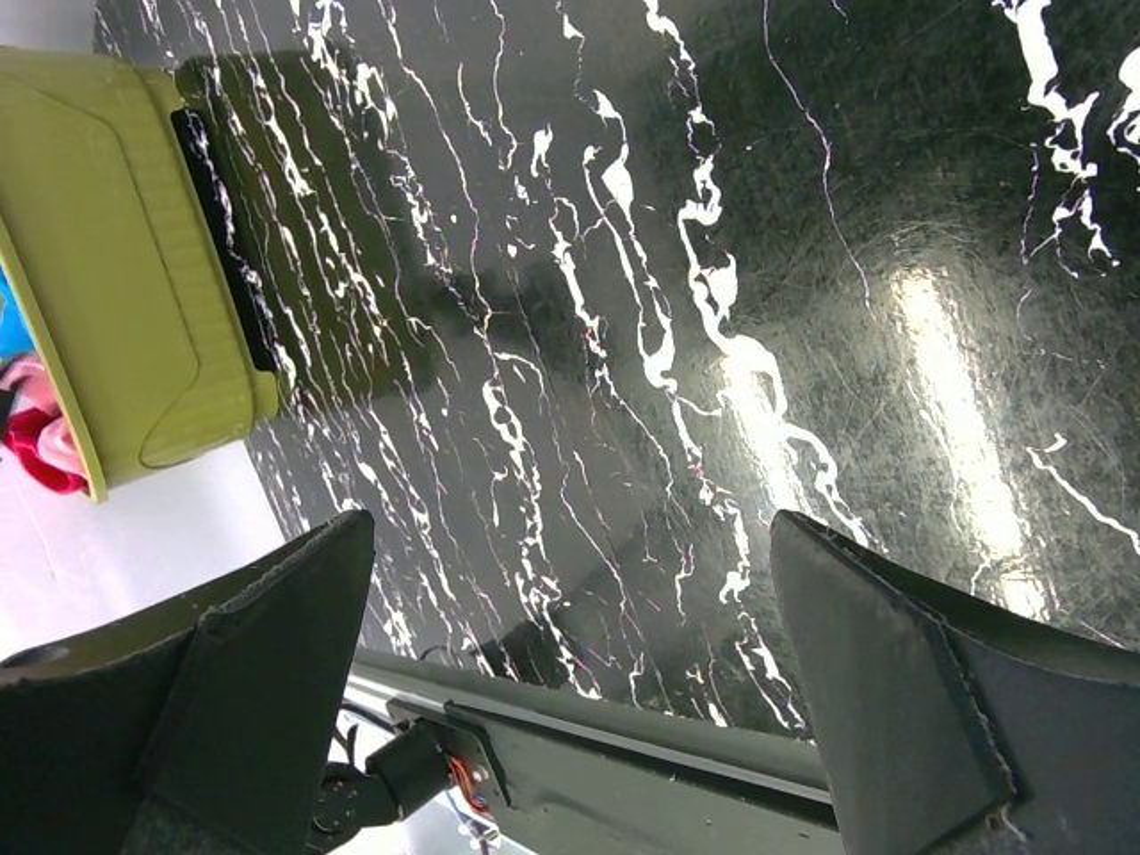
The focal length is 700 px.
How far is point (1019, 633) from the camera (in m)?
0.082
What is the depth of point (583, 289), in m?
0.316
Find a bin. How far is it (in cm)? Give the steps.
Location: (109, 257)
Edges: (49, 53), (184, 461)
Apparent size = sqrt((184 - 49)^2 + (461 - 53)^2) = 430 px
Real size ≈ 34.0 cm
Distance from the camera = focal length * real size / apparent size = 700 * 34.0 / 430 = 55.3 cm
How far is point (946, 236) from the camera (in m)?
0.199
